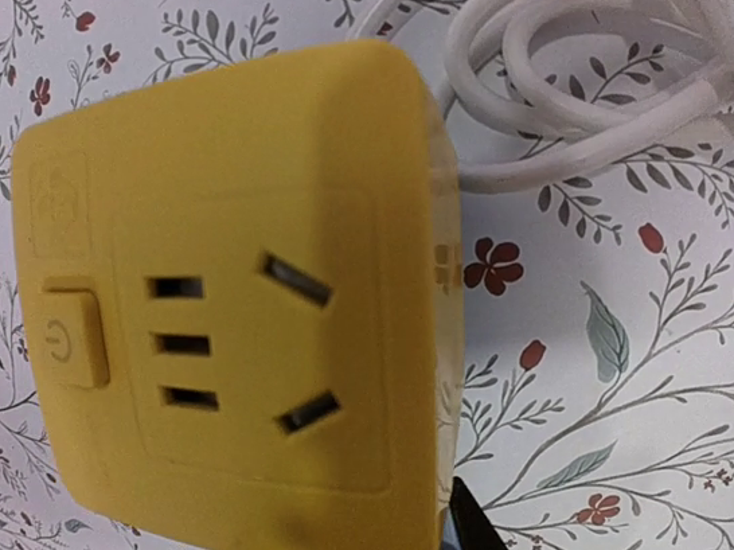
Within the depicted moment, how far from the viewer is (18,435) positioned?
8.05 inches

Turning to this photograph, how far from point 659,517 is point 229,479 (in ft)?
0.52

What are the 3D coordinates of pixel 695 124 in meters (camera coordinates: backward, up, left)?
(-0.104, 0.043, -0.095)

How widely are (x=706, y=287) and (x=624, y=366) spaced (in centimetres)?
3.5

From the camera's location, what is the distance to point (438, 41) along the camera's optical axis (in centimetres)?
11.8

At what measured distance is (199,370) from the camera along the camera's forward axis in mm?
46

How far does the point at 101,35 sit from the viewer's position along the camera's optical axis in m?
0.14

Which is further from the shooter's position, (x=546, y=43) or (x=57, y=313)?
(x=546, y=43)

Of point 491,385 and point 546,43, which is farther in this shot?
point 491,385

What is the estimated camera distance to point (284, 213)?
42 mm

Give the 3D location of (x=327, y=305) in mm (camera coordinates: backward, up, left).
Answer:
(-42, -3, 4)

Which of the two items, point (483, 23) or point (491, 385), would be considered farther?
point (491, 385)

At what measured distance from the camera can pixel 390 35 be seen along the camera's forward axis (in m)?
0.12

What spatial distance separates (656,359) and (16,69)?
28.6 cm

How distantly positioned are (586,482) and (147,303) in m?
0.15

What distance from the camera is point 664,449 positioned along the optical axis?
12.3 centimetres

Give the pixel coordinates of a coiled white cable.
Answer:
(584, 63)

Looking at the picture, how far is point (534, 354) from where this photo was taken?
0.422ft
